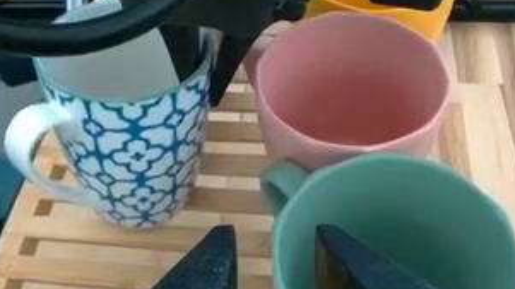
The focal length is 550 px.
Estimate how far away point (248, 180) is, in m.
0.343
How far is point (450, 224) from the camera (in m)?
0.224
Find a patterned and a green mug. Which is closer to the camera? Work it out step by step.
Patterned: pixel (132, 141), depth ≈ 25.5 cm
Green mug: pixel (401, 200), depth ≈ 23.1 cm
Comparison: 23.1 < 25.5
Closer: green mug
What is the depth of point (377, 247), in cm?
25.4
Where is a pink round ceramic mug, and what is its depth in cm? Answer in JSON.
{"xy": [348, 76], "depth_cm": 29.5}
